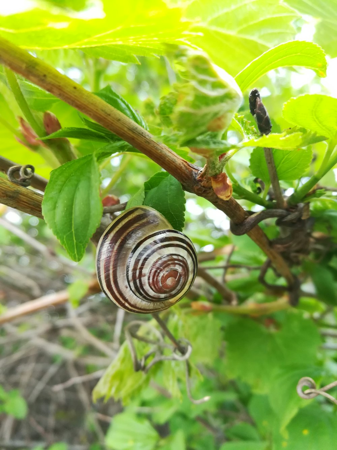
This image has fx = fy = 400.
Can the hand, opened 0.34 inches, get around the snail shell? Write 1 for yes and 0 for no.
Answer: 0
what's the real distance the thin twig at (274,178) to the light green leaf at (73,204)
Tell me briefly.
Answer: My estimate is 1.6 inches.
Along the viewing direction, how far away is the light green leaf at (73,204)? Tell me briefly.
Answer: Roughly 2.8 inches.
Width across the light green leaf at (73,204), please. Tell me briefly.
Answer: That'd be about 0.4 inches.
